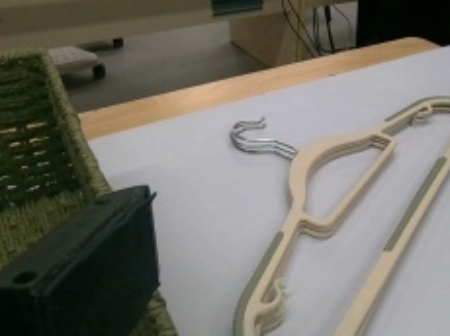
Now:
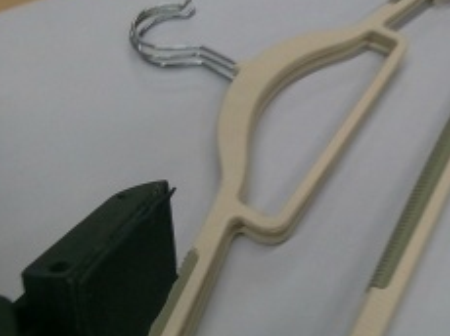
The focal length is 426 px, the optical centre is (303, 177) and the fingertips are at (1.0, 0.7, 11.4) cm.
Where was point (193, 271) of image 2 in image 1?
[282, 240]
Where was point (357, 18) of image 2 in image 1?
[365, 129]
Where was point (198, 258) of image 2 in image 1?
[283, 235]
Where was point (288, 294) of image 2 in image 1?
[334, 259]
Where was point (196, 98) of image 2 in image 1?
[271, 168]
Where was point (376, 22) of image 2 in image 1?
[377, 130]
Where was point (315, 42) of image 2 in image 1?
[343, 138]
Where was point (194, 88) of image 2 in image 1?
[269, 163]
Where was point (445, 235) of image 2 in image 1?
[425, 233]
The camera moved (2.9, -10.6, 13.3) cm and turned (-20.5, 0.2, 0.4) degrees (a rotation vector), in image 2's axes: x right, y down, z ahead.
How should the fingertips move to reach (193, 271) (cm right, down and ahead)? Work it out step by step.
Match in image 1: (282, 240)
Lens distortion: small
With the camera's turn undone = (282, 240) rotated by (20.5, -0.2, -0.4) degrees = (280, 86)
Parallax in y = 86 − 271 = -185 px
Pixels from centre = 86 − 177 = -91 px
Depth = (focal length × move down − pixels from centre × move ahead) / parallax = (426 × (-10.6) − (-91) × 13.3) / (-185) = (-4515.6 − (-1210.3)) / (-185) = -3305.3 / (-185) = 17.9 cm
Right of the camera = (x − centre x) × depth / focal length = (193 − 303) × 17.9 / 426 = -4.6 cm
Down from the camera = (y − centre y) × depth / focal length = (271 − 177) × 17.9 / 426 = 3.9 cm
From the fingertips = (right, down, depth) − fingertips = (-4.6, 3.9, 17.9) − (1.0, 0.7, 11.4) = (-5.6, 3.2, 6.5) cm
Would closing now pinch that exact spot? no
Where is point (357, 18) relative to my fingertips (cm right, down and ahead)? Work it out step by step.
Match in image 1: (365, 129)
Lens distortion: small
With the camera's turn undone = (365, 129) rotated by (20.5, -0.2, -0.4) degrees = (370, -40)
Parallax in y = -40 − 18 = -58 px
Pixels from centre = -40 − 177 = -217 px
Depth = (focal length × move down − pixels from centre × move ahead) / parallax = (426 × (-10.6) − (-217) × 13.3) / (-58) = (-4515.6 − (-2886.1)) / (-58) = -1629.5 / (-58) = 28.1 cm
Right of the camera = (x − centre x) × depth / focal length = (357 − 303) × 28.1 / 426 = 3.6 cm
Down from the camera = (y − centre y) × depth / focal length = (18 − 177) × 28.1 / 426 = -10.5 cm
From the fingertips = (right, down, depth) − fingertips = (3.6, -10.5, 28.1) − (1.0, 0.7, 11.4) = (2.6, -11.2, 16.7) cm
Would closing now pinch that exact spot? no
